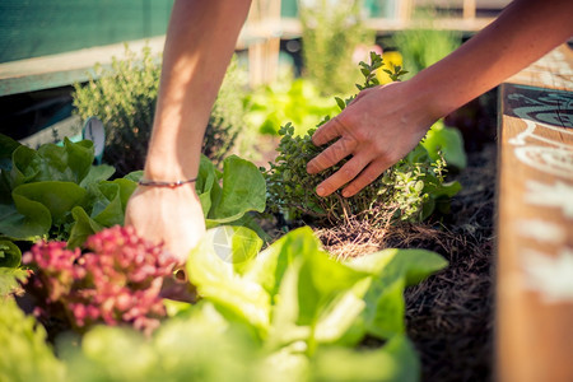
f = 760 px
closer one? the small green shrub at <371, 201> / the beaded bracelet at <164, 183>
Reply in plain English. Of the two, the small green shrub at <371, 201> and the beaded bracelet at <164, 183>, the one nearest the camera is the beaded bracelet.
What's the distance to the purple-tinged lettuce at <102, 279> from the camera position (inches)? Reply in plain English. Measured from the camera, the purple-tinged lettuce at <102, 279> is 28 inches away.
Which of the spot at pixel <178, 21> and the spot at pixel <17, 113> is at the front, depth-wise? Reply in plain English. When the spot at pixel <178, 21> and the spot at pixel <17, 113> are compared by distance to the camera, the closer is the spot at pixel <178, 21>.
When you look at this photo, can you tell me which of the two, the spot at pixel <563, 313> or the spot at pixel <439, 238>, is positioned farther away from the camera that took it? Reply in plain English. Of the spot at pixel <563, 313> and the spot at pixel <439, 238>, the one farther from the camera is the spot at pixel <439, 238>.
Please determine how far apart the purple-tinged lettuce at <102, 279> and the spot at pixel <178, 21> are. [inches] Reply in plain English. Going straight from the purple-tinged lettuce at <102, 279> to the spot at pixel <178, 21> covers 11 inches.
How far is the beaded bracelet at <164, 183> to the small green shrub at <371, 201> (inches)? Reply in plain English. In the real scene, the beaded bracelet at <164, 183> and the small green shrub at <371, 201> are separated by 11 inches, point to point.
